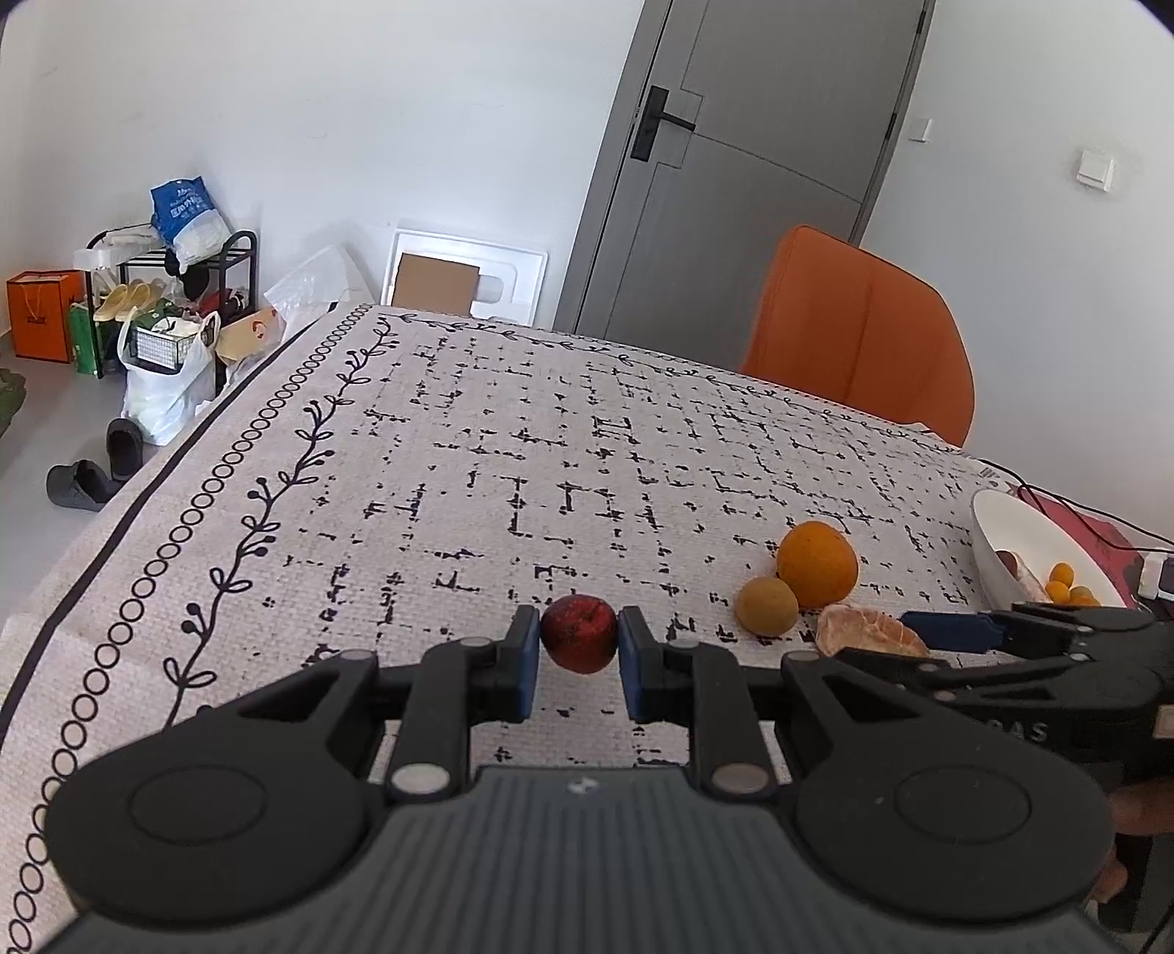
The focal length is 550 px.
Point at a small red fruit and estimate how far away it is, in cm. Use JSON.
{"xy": [578, 633], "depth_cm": 13.4}
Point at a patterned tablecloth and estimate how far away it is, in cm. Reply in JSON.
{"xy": [456, 470], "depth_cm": 25.9}
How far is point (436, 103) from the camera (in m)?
1.222
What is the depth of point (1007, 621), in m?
0.191
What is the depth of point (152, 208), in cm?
117.6
